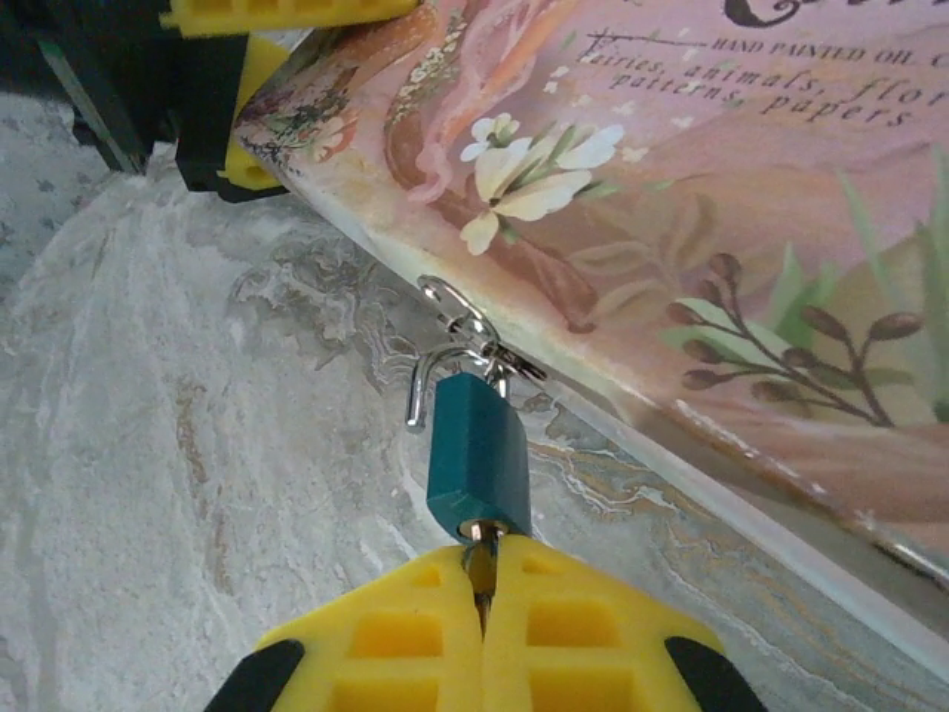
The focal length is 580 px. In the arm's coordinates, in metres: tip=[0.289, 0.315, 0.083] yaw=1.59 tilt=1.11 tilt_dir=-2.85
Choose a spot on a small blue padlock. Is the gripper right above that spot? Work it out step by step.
Small blue padlock: pixel (478, 460)
Going straight down, the gripper lands at: (613, 631)
Offset right in the picture ≈ 0.004 m
Offset up in the picture ≈ 0.016 m
Picture right, in the arm's axes = (cos(yaw), sin(yaw)) = (cos(1.59), sin(1.59)) = (-0.019, 1.000)
Picture up, in the arm's axes = (-sin(yaw), cos(yaw)) = (-1.000, -0.019)
Move = offset right * picture right + offset up * picture up = 0.004 * (-0.019, 1.000) + 0.016 * (-1.000, -0.019) = (-0.016, 0.004) m
New position = tip + move = (0.289, 0.315) + (-0.016, 0.004) = (0.273, 0.319) m
Distance to move = sqrt((-0.016)^2 + 0.004^2) = 0.016 m
Lined up (within 0.02 m)? 0.016 < 0.02, so yes
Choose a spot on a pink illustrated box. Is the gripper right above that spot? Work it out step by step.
Pink illustrated box: pixel (712, 223)
Going straight down, the gripper lands at: (613, 631)
Offset right in the picture ≈ 0.048 m
Offset up in the picture ≈ 0.040 m
Picture right, in the arm's axes = (cos(yaw), sin(yaw)) = (cos(1.59), sin(1.59)) = (-0.019, 1.000)
Picture up, in the arm's axes = (-sin(yaw), cos(yaw)) = (-1.000, -0.019)
Move = offset right * picture right + offset up * picture up = 0.048 * (-0.019, 1.000) + 0.040 * (-1.000, -0.019) = (-0.041, 0.047) m
New position = tip + move = (0.289, 0.315) + (-0.041, 0.047) = (0.248, 0.362) m
Distance to move = sqrt((-0.041)^2 + 0.047^2) = 0.062 m
Lined up (within 0.02 m)? 0.062 >= 0.02, so no
